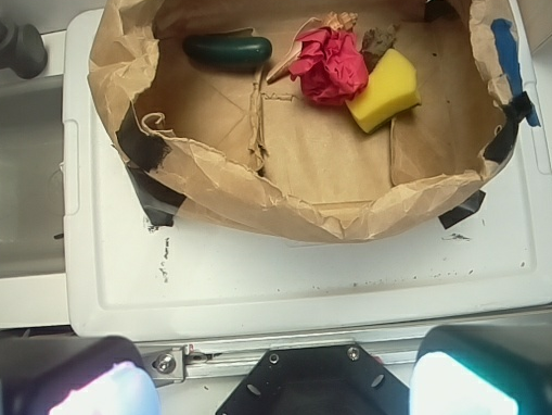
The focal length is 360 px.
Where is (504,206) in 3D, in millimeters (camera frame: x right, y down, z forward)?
(187, -1, 288)

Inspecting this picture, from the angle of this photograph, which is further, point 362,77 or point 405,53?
point 405,53

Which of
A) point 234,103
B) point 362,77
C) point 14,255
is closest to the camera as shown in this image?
point 362,77

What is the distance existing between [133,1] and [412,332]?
11.65 inches

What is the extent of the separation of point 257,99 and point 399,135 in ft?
0.39

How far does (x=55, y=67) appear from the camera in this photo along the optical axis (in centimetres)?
33.9

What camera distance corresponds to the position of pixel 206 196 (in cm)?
18.2

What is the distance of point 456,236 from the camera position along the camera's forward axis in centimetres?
28.5

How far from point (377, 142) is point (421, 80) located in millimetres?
67

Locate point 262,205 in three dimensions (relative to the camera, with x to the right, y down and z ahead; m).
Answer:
(-0.006, -0.001, 0.172)

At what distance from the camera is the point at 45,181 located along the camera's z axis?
0.39m

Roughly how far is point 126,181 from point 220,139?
88 millimetres

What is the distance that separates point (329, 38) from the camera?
0.25 m

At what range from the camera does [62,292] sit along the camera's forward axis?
303 millimetres

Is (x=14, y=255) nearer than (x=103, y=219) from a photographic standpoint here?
No

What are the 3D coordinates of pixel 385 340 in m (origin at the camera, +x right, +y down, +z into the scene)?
(0.086, 0.104, 0.274)

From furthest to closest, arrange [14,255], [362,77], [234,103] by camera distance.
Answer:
[14,255], [234,103], [362,77]

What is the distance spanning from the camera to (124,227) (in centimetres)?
29.4

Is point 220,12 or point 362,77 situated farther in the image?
point 220,12

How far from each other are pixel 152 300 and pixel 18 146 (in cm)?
26.4

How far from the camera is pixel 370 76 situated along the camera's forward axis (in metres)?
0.27

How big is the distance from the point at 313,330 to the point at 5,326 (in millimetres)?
279

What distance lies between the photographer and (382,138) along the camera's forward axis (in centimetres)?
29.3
